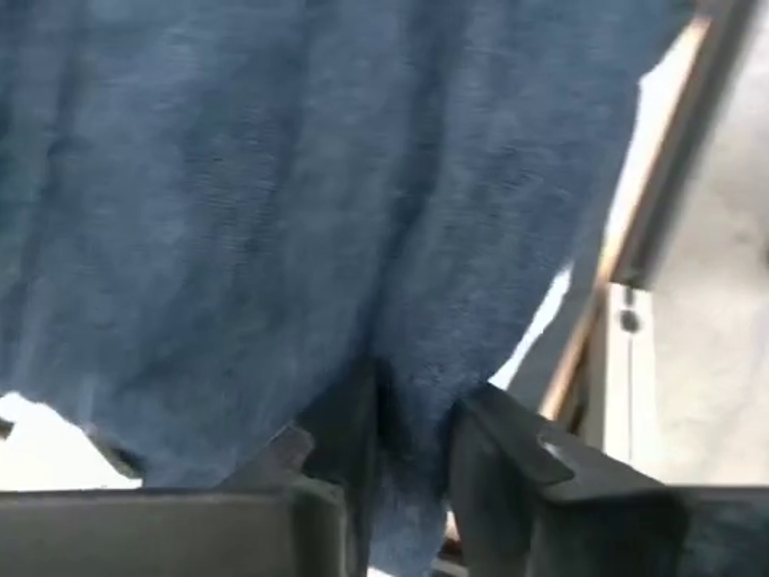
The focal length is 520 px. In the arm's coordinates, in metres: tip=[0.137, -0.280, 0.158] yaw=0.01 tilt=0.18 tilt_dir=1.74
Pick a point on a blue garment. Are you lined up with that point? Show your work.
Blue garment: at (390, 399)
Spot straight below the gripper: (403, 383)
Gap right in the picture ≈ -0.003 m
Gap up in the picture ≈ 0.001 m
Picture right, in the arm's axes = (cos(yaw), sin(yaw)) = (cos(0.01), sin(0.01)) = (1.000, 0.010)
Picture up, in the arm's axes = (-sin(yaw), cos(yaw)) = (-0.010, 1.000)
Move = gap right × picture right + gap up × picture up = -0.003 × (1.000, 0.010) + 0.001 × (-0.010, 1.000) = (-0.003, 0.001) m
Goal = tip + move = (0.137, -0.280) + (-0.003, 0.001) = (0.134, -0.279) m
Length of the move = √((-0.003)² + 0.001²) = 0.003 m
Lined up (within 0.02 m)? 0.003 < 0.02, so yes
